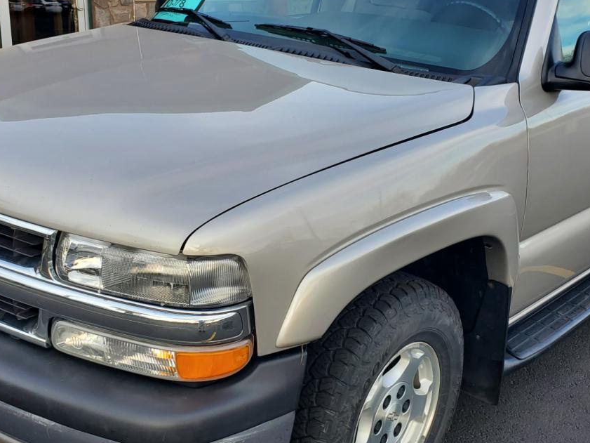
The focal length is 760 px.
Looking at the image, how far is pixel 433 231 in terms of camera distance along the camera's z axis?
2.16 metres

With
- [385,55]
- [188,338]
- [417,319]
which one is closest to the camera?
[188,338]

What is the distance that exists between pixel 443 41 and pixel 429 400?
1243 mm

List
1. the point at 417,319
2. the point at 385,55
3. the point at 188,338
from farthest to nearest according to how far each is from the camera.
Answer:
the point at 385,55 → the point at 417,319 → the point at 188,338

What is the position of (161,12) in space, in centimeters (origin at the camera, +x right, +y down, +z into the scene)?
(-61, -95, 345)

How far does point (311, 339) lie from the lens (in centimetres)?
190

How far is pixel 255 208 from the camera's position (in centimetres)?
176

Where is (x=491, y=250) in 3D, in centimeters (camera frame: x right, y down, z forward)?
(66, 10, 253)

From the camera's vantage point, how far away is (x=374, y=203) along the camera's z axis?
199 centimetres

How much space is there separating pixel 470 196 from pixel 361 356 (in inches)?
24.5

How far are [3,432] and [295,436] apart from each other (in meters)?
0.73

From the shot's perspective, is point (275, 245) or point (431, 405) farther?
point (431, 405)

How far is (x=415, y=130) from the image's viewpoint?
220 cm

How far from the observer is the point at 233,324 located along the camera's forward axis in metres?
1.77

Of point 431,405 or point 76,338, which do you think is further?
point 431,405

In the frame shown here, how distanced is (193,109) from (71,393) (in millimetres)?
852

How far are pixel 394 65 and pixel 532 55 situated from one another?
48 centimetres

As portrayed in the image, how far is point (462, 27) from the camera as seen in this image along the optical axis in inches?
105

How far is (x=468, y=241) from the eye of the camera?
2493 millimetres

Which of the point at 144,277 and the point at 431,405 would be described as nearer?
the point at 144,277

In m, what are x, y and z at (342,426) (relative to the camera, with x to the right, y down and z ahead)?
(0.13, 0.55, 2.08)

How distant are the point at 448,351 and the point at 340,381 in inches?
22.9

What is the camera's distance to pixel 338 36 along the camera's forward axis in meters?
2.78
